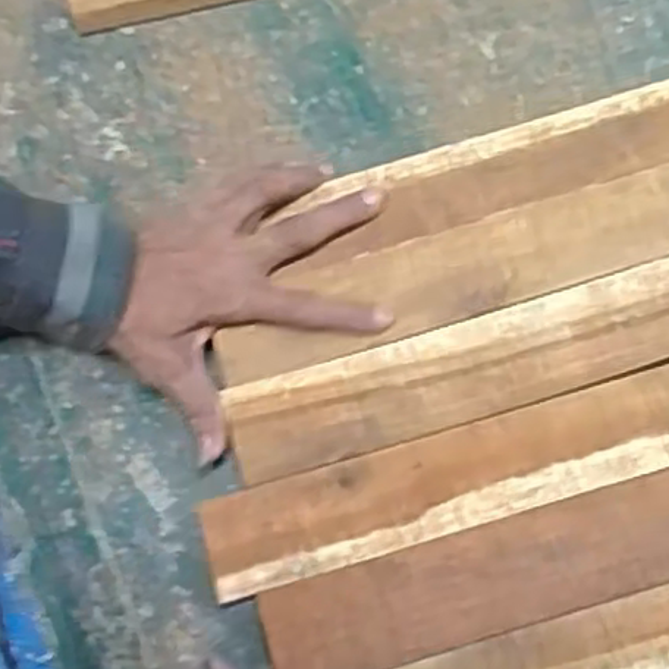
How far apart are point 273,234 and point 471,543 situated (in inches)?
7.92

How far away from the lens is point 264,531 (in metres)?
0.49

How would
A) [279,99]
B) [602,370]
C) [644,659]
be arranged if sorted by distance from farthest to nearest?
1. [279,99]
2. [602,370]
3. [644,659]

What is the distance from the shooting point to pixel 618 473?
1.636ft

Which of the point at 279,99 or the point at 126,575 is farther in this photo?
the point at 279,99

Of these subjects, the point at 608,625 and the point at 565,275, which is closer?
the point at 608,625

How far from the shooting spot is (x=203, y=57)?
1.972ft

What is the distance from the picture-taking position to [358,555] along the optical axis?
0.49 metres

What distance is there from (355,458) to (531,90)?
0.26 meters

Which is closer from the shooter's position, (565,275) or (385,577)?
(385,577)

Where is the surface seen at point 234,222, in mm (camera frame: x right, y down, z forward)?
(-56, -62, 526)

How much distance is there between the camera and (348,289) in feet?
1.73

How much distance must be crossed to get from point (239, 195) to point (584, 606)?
0.948 feet

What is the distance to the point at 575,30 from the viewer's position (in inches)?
23.75

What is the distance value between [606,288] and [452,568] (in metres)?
0.18

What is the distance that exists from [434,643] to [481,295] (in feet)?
0.62

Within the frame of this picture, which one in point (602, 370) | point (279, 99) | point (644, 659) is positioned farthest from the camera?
point (279, 99)

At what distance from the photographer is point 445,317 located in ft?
1.72

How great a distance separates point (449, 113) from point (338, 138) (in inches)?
2.83

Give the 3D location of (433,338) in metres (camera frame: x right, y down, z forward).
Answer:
(0.055, 0.002, 0.521)

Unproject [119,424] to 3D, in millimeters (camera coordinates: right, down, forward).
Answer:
(-120, 51, 527)

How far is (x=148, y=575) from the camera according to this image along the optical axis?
1.645 ft

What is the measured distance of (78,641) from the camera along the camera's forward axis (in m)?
0.49
